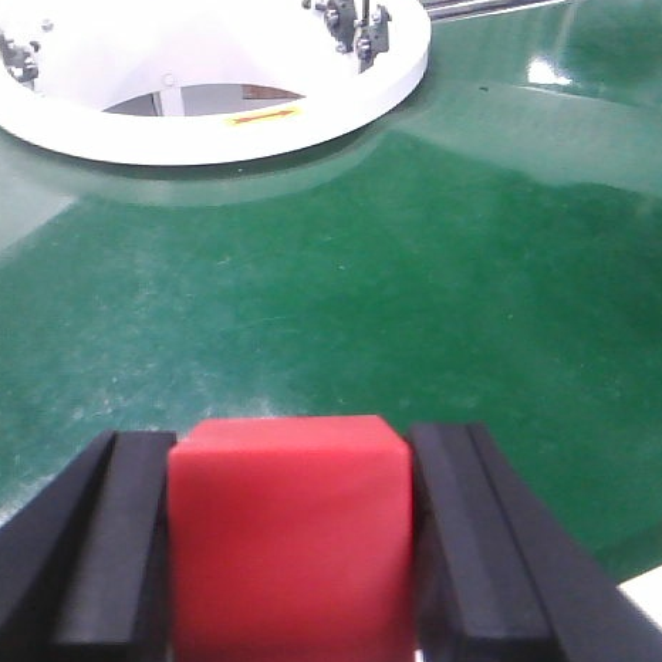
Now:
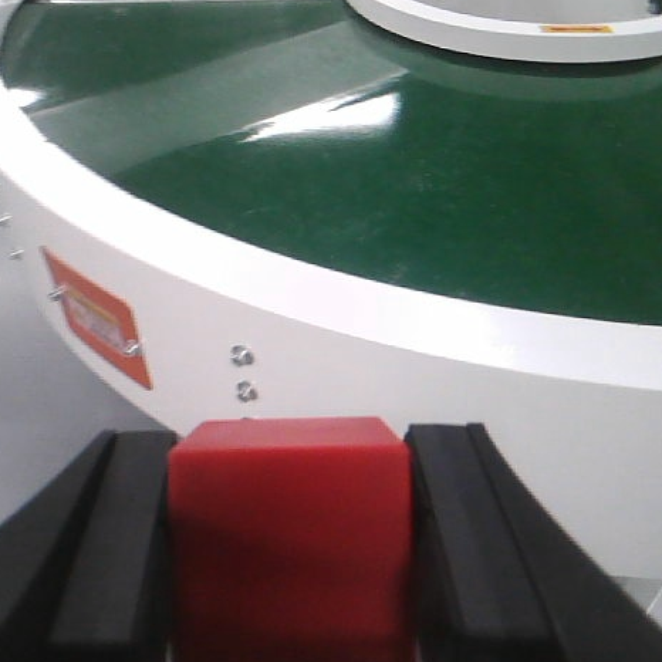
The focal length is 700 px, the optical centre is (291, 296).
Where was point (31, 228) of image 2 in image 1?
out of view
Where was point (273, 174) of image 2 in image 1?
out of view
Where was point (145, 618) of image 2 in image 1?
on the gripper
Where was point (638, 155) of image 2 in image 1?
[367, 276]
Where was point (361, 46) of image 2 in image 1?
[7, 174]
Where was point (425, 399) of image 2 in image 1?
out of view
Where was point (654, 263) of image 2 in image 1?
hidden
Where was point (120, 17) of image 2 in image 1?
out of view
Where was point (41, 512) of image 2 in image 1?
on the gripper
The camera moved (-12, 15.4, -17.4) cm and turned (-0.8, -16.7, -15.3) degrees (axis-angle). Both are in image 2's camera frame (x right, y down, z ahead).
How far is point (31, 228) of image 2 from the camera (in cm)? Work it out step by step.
In image 1: out of view, so can't triangulate
Estimated depth ≈ 66.4 cm
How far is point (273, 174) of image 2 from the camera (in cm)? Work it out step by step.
In image 1: out of view, so can't triangulate
Estimated depth ≈ 69.7 cm
